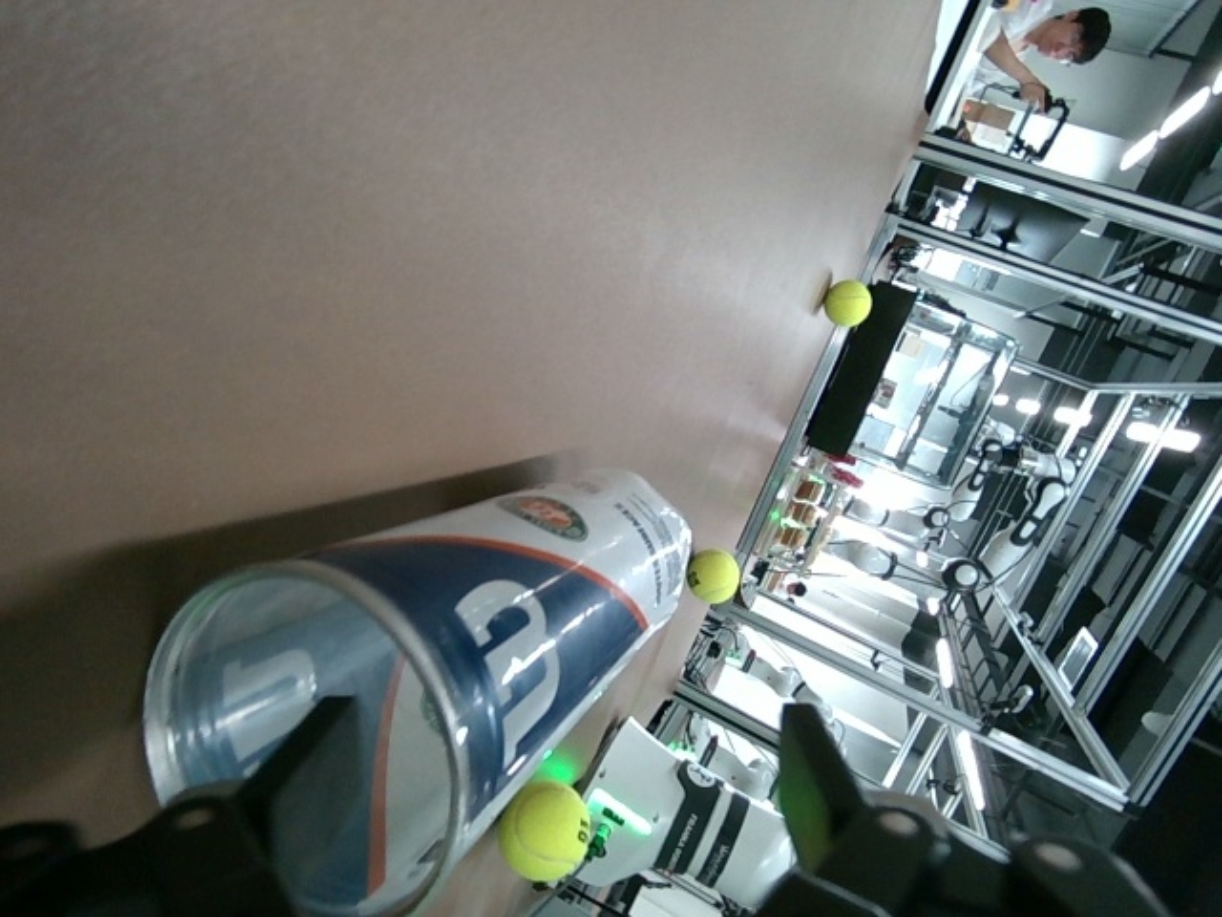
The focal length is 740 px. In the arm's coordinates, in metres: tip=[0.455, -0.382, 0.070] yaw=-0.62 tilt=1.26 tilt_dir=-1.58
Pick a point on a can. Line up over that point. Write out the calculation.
Can: pixel (516, 621)
Spot straight below the gripper: (530, 724)
Gap right in the image ≈ 0.016 m
Gap up in the image ≈ 0.012 m
Image right, in the arm's axes = (cos(yaw), sin(yaw)) = (cos(-0.62), sin(-0.62)) = (0.814, -0.581)
Image up, in the arm's axes = (-sin(yaw), cos(yaw)) = (0.581, 0.814)
Move = gap right * image right + gap up * image up = 0.016 * (0.814, -0.581) + 0.012 * (0.581, 0.814) = (0.020, 0.000) m
Target = tip + move = (0.455, -0.382) + (0.020, 0.000) = (0.475, -0.382) m
Distance to move = sqrt(0.020^2 + 0.000^2) = 0.02000 m
Lined up before the move (within 0.02 m)? 0.02000 >= 0.02, so no
